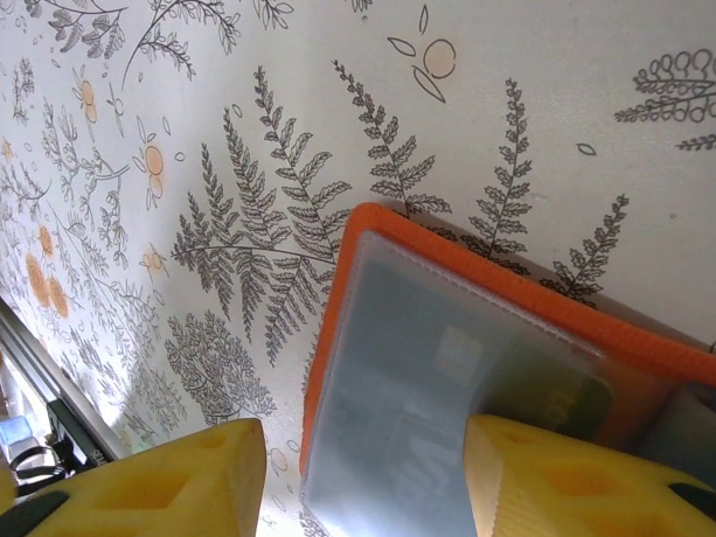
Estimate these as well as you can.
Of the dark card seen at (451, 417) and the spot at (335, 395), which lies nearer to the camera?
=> The dark card seen at (451, 417).
